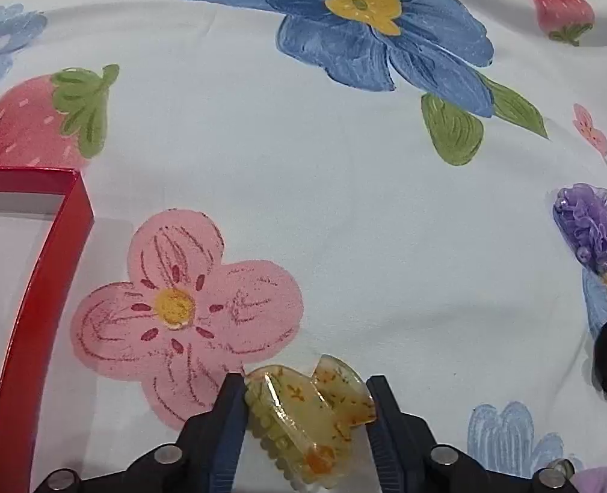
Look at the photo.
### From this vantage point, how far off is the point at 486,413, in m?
roughly 0.130 m

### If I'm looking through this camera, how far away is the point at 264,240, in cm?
roughly 14.7 cm

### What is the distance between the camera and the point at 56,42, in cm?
roughly 17.8 cm

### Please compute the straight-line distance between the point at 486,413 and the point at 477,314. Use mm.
roughly 45 mm

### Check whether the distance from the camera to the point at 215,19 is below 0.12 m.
no

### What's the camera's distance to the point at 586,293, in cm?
roughly 18.2 cm

